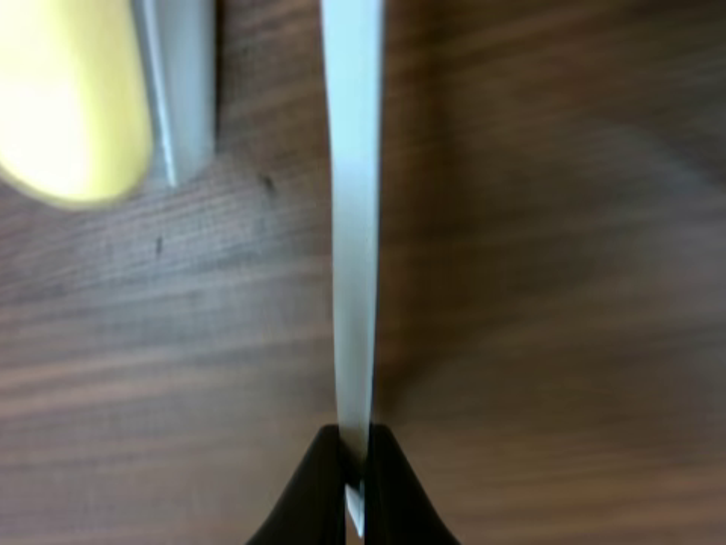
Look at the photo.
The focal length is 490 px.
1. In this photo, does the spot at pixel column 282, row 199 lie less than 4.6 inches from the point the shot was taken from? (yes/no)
Yes
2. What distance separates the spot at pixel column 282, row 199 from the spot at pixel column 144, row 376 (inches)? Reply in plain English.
I'd say 2.1 inches.
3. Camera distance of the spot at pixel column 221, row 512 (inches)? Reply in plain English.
Around 5.5 inches.
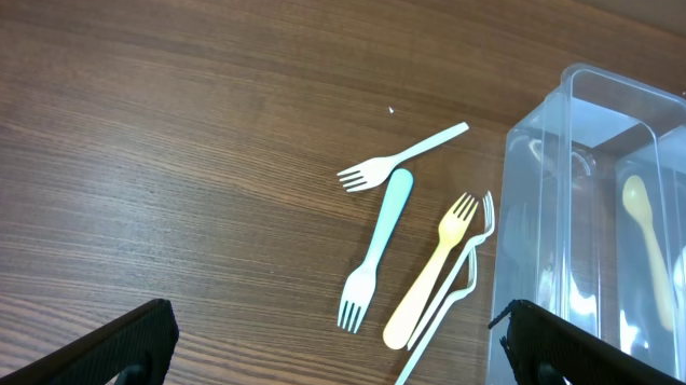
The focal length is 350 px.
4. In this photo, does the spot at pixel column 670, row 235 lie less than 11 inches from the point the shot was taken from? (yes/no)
No
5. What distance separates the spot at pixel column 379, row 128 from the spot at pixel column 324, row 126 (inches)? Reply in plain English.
I'd say 2.2 inches.
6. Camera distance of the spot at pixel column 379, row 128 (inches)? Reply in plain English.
Around 14.1 inches.
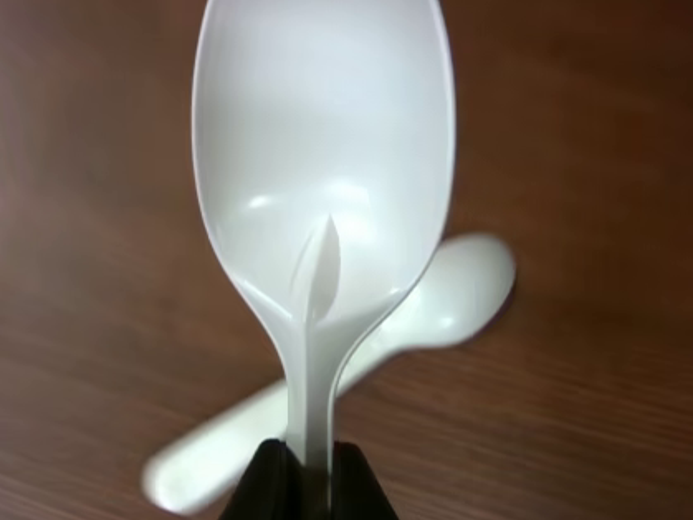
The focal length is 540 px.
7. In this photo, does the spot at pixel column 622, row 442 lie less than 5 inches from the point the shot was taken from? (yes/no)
No
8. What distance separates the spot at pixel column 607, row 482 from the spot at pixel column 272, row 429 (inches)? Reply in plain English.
I'd say 4.9 inches.
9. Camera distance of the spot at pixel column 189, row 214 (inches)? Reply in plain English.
Around 7.8 inches.
